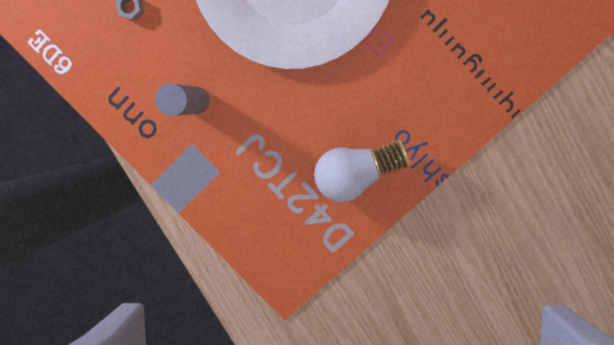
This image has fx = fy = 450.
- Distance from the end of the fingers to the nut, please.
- Estimated at 35.1 centimetres.
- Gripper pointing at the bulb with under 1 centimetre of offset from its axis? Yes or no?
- no
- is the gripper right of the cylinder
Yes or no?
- yes
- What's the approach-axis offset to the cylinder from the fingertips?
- Approx. 22.6 centimetres.
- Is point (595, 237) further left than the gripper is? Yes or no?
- no
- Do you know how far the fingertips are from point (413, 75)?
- 30.2 centimetres in a straight line.
